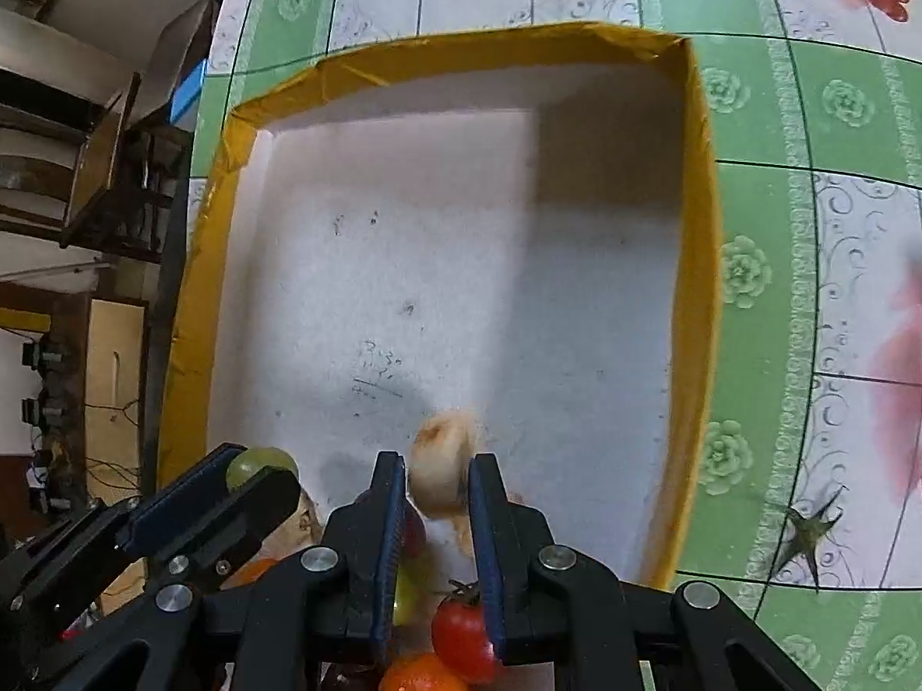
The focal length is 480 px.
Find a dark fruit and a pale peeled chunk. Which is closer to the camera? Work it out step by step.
Dark fruit: at (347, 688), depth ≈ 15.6 cm
Pale peeled chunk: at (447, 439), depth ≈ 11.8 cm
Depths: 11.8 < 15.6
Closer: pale peeled chunk
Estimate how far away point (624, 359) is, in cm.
14.0
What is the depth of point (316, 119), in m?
0.191
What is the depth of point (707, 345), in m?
0.094
